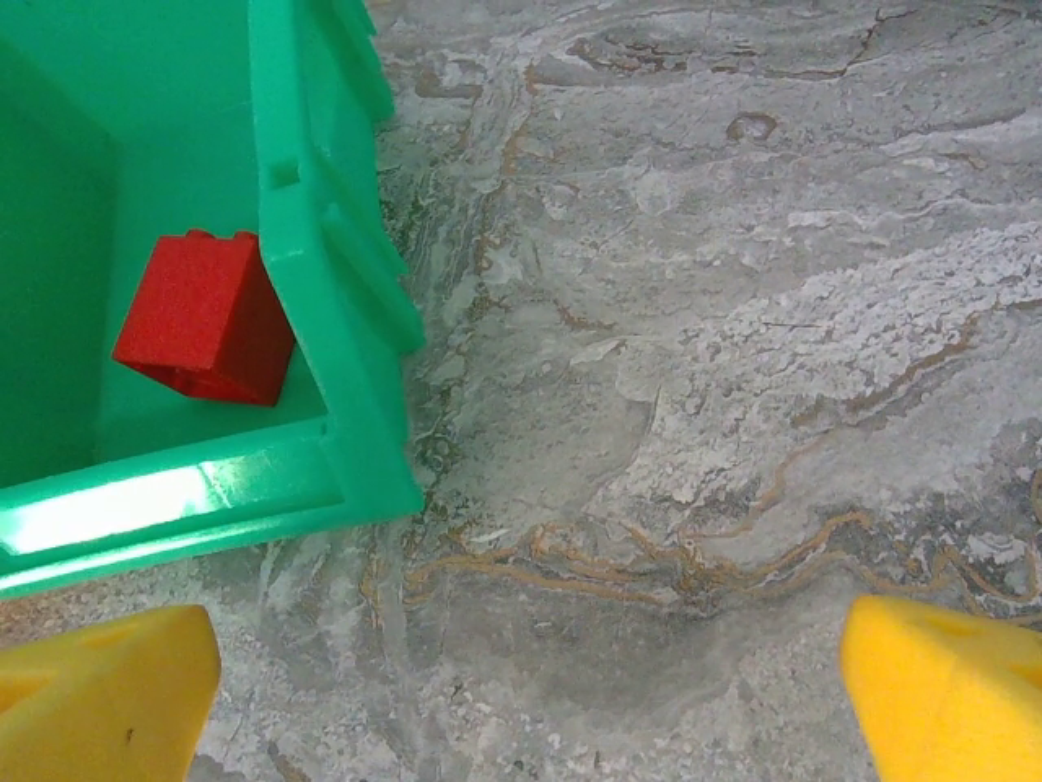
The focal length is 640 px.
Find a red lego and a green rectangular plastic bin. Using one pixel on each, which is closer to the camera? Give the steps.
Red lego: at (207, 333), depth ≈ 16.5 cm
Green rectangular plastic bin: at (165, 118), depth ≈ 23.2 cm
Comparison: 16.5 < 23.2
Answer: red lego
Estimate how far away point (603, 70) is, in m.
0.212
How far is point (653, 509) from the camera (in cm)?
16.2
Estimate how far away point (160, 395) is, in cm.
19.9
